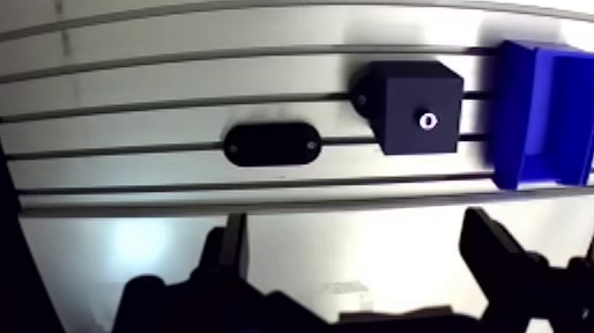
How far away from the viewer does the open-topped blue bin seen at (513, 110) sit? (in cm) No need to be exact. 42cm
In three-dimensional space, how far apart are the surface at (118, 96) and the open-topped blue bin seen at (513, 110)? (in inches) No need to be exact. 16in
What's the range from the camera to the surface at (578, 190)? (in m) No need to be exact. 0.51m
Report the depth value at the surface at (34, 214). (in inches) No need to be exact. 19in
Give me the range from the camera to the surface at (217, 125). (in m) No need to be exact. 0.46m
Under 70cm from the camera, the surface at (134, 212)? Yep
